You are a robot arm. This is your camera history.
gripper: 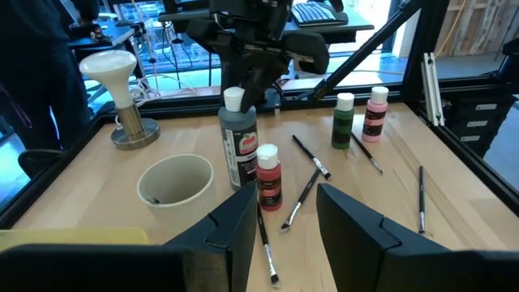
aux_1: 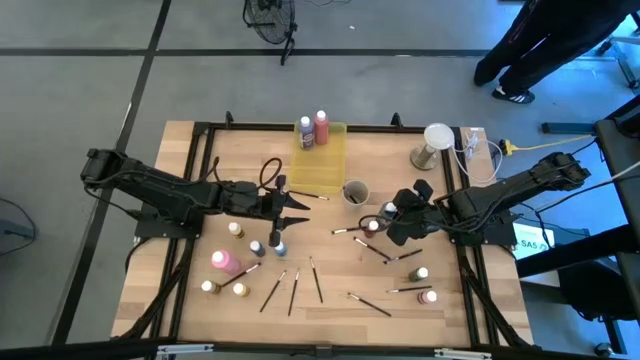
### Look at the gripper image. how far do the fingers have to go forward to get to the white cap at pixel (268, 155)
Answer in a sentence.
The axial distance from the jaws to the white cap at pixel (268, 155) is 20.6cm.

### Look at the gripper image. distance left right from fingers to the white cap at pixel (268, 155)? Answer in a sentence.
The sideways correction needed to align the end effector with the white cap at pixel (268, 155) is 0.3cm to the left.

